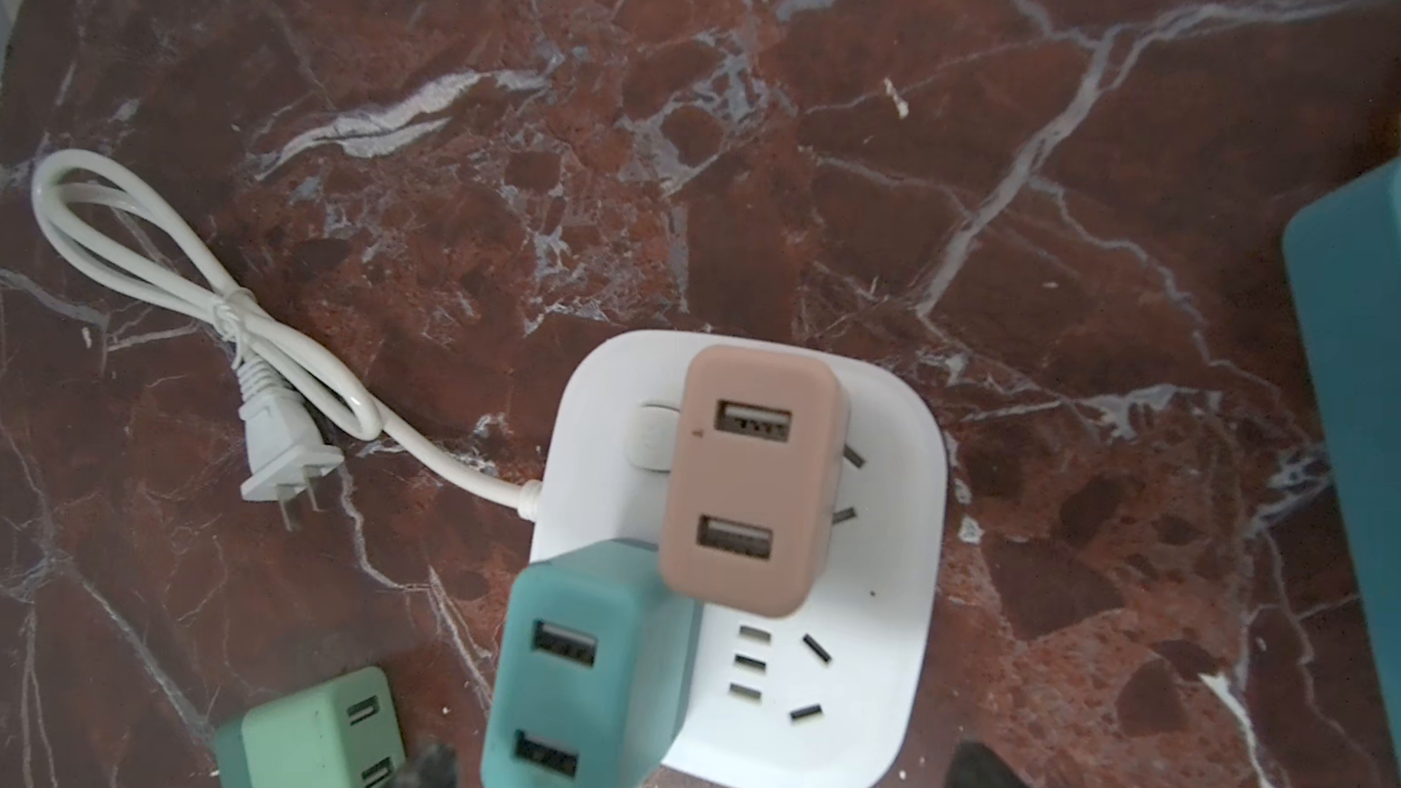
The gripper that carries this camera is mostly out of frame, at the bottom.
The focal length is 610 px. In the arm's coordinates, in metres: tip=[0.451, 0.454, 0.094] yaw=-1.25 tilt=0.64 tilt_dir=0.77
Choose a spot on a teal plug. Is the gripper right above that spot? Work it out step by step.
Teal plug: pixel (587, 717)
Going straight down, the gripper lands at: (754, 672)
Error right in the picture ≈ -0.019 m
Error up in the picture ≈ 0.004 m
Picture right, in the arm's axes = (cos(yaw), sin(yaw)) = (cos(-1.25), sin(-1.25)) = (0.315, -0.949)
Picture up, in the arm's axes = (-sin(yaw), cos(yaw)) = (0.949, 0.315)
Move = error right * picture right + error up * picture up = -0.019 * (0.315, -0.949) + 0.004 * (0.949, 0.315) = (-0.002, 0.019) m
New position = tip + move = (0.451, 0.454) + (-0.002, 0.019) = (0.449, 0.473) m
Distance to move = sqrt((-0.002)^2 + 0.019^2) = 0.019 m
Lined up (within 0.02 m)? 0.019 < 0.02, so yes
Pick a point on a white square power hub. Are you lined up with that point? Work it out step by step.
White square power hub: pixel (803, 682)
Going straight down, the gripper lands at: (754, 672)
Error right in the picture ≈ 0.012 m
Error up in the picture ≈ -0.002 m
Picture right, in the arm's axes = (cos(yaw), sin(yaw)) = (cos(-1.25), sin(-1.25)) = (0.315, -0.949)
Picture up, in the arm's axes = (-sin(yaw), cos(yaw)) = (0.949, 0.315)
Move = error right * picture right + error up * picture up = 0.012 * (0.315, -0.949) + (-0.002) * (0.949, 0.315) = (0.002, -0.012) m
New position = tip + move = (0.451, 0.454) + (0.002, -0.012) = (0.453, 0.442) m
Distance to move = sqrt(0.002^2 + (-0.012)^2) = 0.012 m
Lined up (within 0.02 m)? 0.012 < 0.02, so yes
